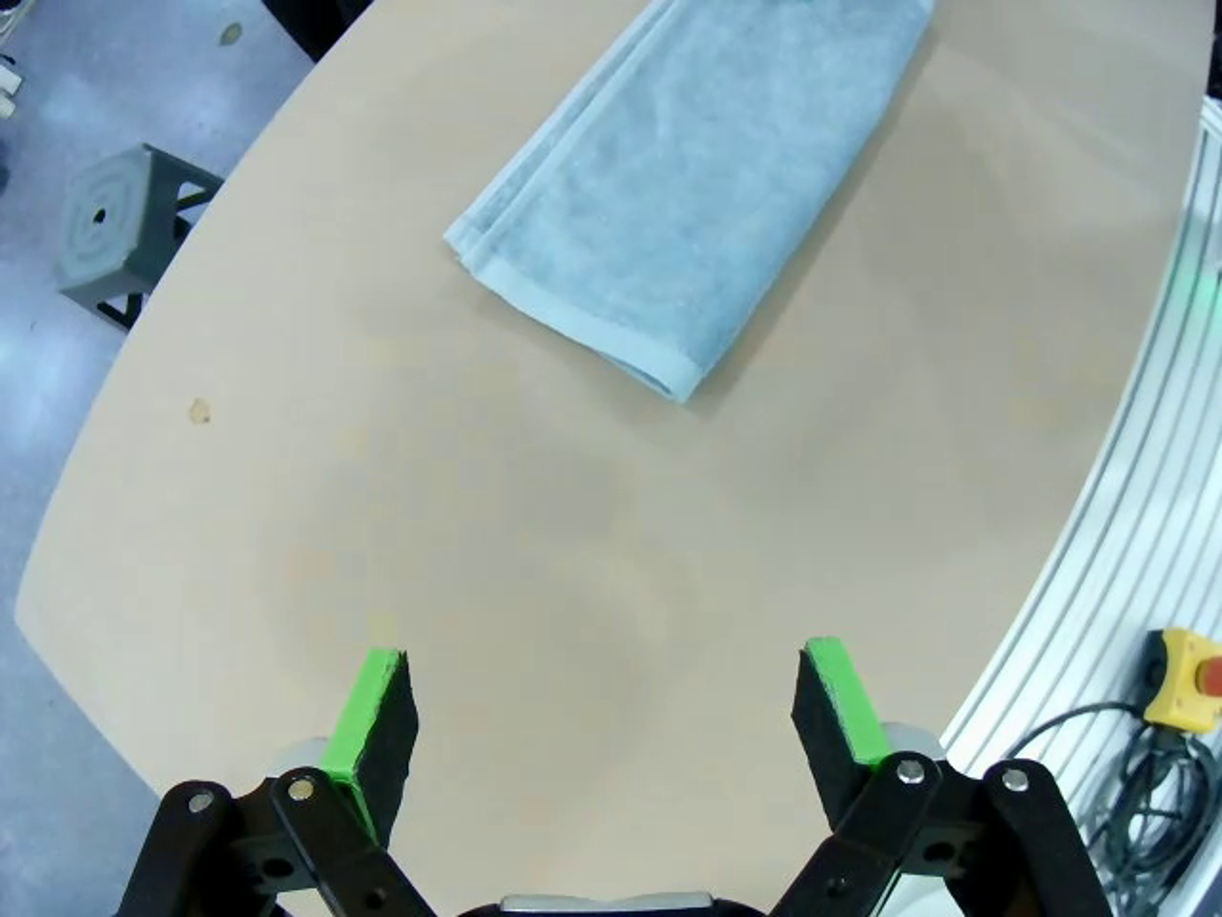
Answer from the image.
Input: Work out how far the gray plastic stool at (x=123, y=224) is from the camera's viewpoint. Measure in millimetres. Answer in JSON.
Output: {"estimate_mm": 920}
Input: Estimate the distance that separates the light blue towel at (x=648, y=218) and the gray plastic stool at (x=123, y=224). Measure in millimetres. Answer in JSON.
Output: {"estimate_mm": 1043}
